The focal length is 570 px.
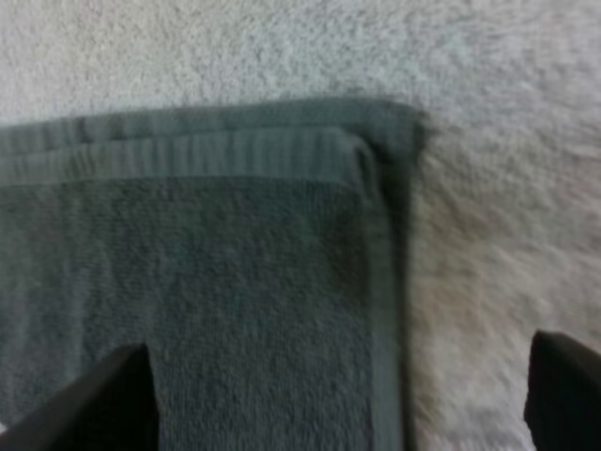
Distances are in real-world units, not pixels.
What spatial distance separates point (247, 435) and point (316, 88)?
12.1 cm

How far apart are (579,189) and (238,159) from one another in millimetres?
101

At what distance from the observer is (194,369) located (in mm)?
214

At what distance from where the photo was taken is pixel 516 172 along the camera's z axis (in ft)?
0.432

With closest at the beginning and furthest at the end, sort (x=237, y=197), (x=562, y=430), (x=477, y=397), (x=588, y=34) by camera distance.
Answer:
(x=562, y=430) → (x=588, y=34) → (x=477, y=397) → (x=237, y=197)

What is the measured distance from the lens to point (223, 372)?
0.671ft

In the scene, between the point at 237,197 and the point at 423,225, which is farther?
the point at 237,197

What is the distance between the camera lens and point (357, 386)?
0.556ft

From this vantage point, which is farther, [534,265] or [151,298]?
[151,298]

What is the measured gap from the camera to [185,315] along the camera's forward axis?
213 mm

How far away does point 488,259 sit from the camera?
5.47 inches

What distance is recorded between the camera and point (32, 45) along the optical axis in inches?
9.56

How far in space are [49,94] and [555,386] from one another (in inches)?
8.98

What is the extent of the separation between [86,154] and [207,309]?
85 millimetres

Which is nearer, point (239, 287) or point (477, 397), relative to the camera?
point (477, 397)

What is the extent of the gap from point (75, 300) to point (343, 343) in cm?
13.9

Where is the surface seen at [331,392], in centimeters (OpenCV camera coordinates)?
(0.8, 4.8, 17.6)

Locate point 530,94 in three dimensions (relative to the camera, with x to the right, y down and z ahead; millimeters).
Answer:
(49, -31, 127)

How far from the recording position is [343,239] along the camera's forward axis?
163 mm

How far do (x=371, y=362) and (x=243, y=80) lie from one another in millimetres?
93

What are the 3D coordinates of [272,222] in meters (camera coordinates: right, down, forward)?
(-0.011, -0.004, 0.178)

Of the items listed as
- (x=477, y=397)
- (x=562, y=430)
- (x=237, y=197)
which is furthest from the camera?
(x=237, y=197)

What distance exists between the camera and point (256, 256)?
0.608ft
